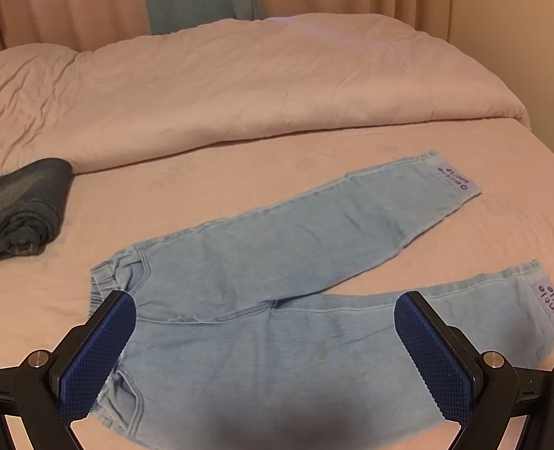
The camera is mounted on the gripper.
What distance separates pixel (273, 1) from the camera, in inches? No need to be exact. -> Depth: 42 inches.
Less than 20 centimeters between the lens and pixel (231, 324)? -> No.
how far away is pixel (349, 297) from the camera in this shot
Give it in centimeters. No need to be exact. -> The camera is 40 centimeters from pixel (349, 297).
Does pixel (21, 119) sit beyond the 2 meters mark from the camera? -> No.
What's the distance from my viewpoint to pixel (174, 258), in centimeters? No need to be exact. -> That's 45 centimeters.
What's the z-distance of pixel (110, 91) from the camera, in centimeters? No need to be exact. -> Roughly 76 centimeters.
